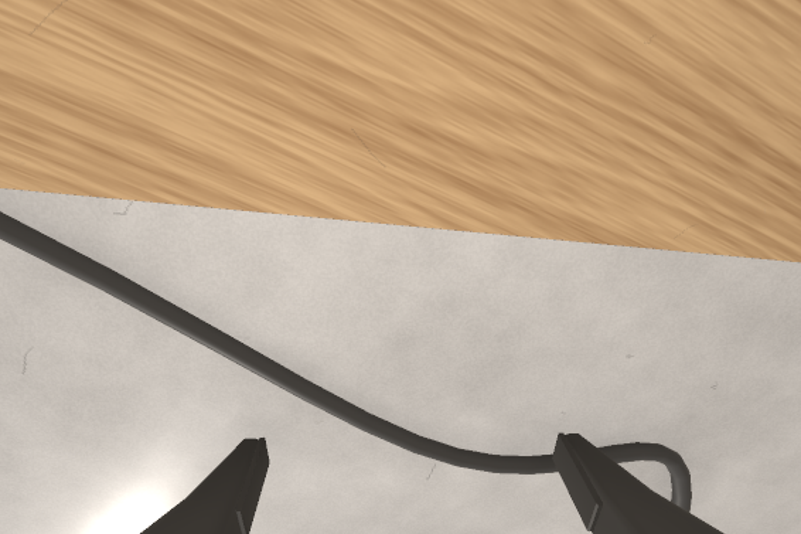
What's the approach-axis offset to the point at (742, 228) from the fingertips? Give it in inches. 0.3in
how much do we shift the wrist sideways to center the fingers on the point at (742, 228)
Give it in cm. 8.7cm right
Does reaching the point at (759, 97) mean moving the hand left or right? right
